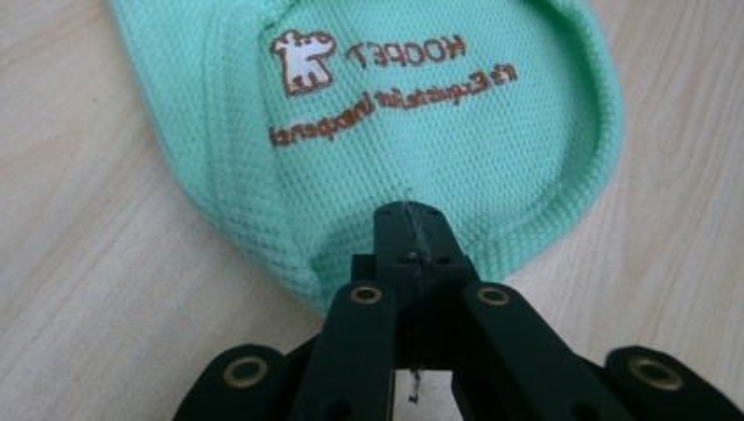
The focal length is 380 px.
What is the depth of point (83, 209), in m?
0.103
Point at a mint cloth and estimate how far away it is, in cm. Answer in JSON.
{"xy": [337, 109], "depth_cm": 11.0}
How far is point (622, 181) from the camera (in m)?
0.135
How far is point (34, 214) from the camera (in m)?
0.100
